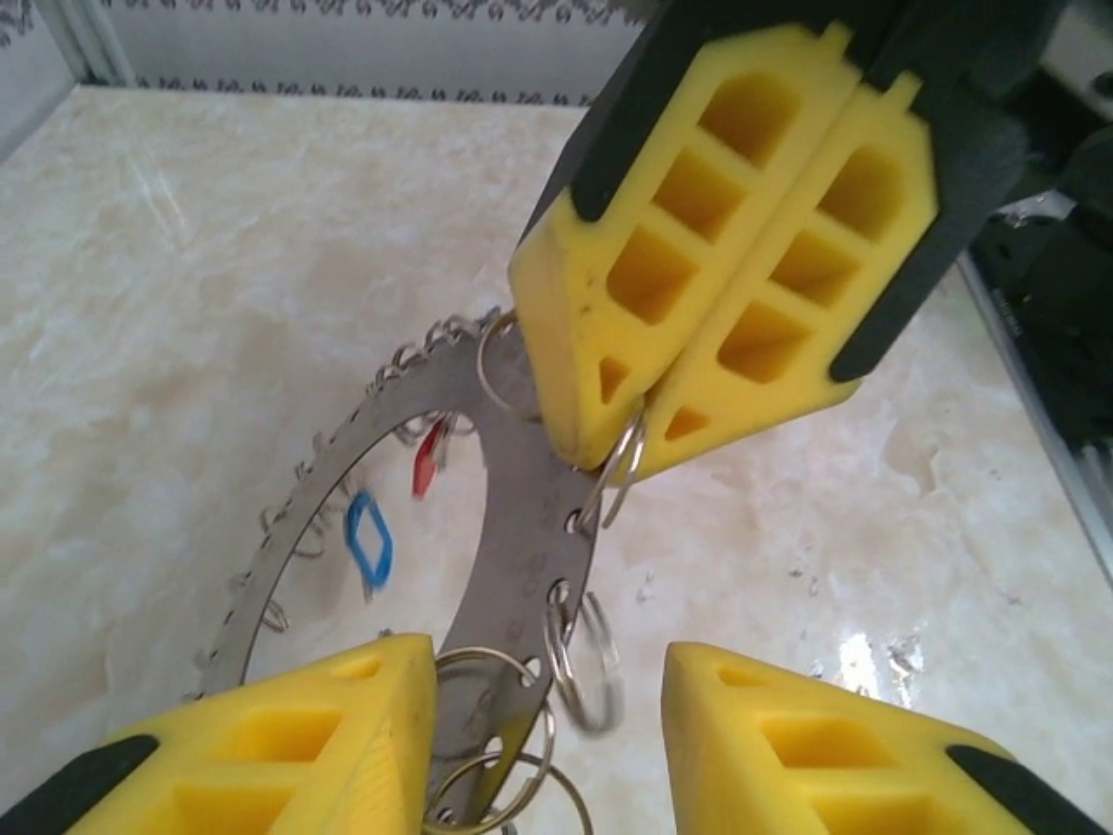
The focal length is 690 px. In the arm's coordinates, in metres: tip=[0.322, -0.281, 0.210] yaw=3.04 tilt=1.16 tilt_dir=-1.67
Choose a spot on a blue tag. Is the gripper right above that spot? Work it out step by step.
Blue tag: at (369, 541)
Going straight down, the gripper lands at: (550, 673)
Gap right in the image ≈ -0.085 m
Gap up in the image ≈ 0.132 m
Image right, in the arm's axes = (cos(yaw), sin(yaw)) = (cos(3.04), sin(3.04)) = (-0.995, 0.101)
Image up, in the arm's axes = (-sin(yaw), cos(yaw)) = (-0.101, -0.995)
Move = gap right × image right + gap up × image up = -0.085 × (-0.995, 0.101) + 0.132 × (-0.101, -0.995) = (0.071, -0.140) m
Goal = tip + move = (0.322, -0.281) + (0.071, -0.140) = (0.393, -0.421) m
Distance to move = √(0.071² + (-0.140)²) = 0.157 m
Lined up (within 0.02 m)? 0.157 ≥ 0.02, so no
